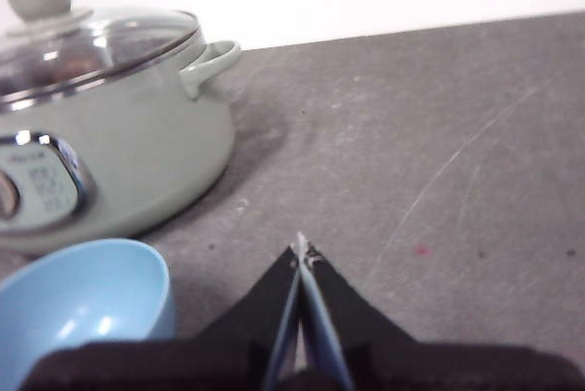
### What lateral offset separates the bowl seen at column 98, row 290 from the gripper's fingertips? Give it in meters.
0.131 to the left

### How far in the gripper's pointing direction does the bowl lie beyond the fingertips? Give it in meters. Number only.
0.125

